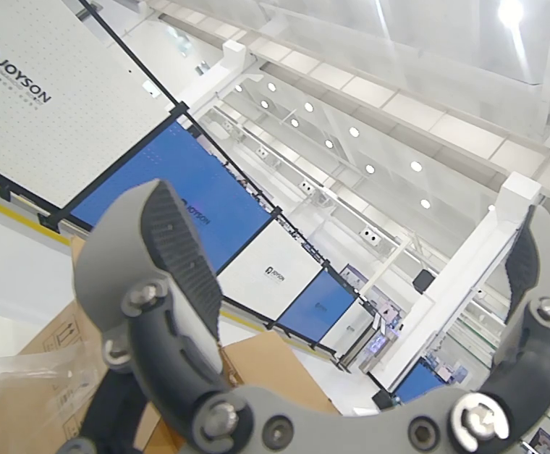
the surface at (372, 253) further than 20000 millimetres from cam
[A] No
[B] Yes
A
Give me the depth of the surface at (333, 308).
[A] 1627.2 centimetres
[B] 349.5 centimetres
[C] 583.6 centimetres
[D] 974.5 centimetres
C
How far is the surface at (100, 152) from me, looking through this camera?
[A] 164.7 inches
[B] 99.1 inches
B
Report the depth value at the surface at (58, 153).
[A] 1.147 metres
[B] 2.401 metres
B
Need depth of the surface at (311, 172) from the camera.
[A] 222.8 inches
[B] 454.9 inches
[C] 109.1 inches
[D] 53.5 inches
B
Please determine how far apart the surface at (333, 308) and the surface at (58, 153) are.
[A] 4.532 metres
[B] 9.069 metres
A
